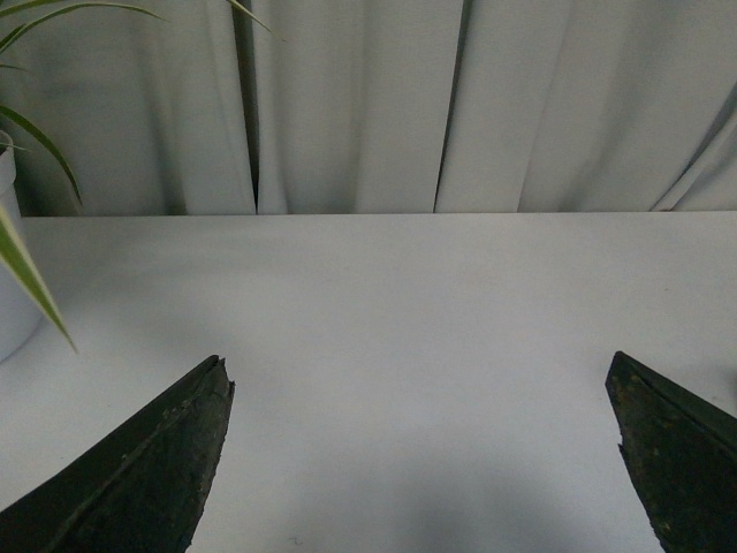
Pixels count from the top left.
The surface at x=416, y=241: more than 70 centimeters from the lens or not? no
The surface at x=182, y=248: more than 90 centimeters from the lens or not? no
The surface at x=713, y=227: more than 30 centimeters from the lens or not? yes
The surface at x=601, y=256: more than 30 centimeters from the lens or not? yes
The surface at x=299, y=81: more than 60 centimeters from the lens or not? no
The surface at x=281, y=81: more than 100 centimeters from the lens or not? no
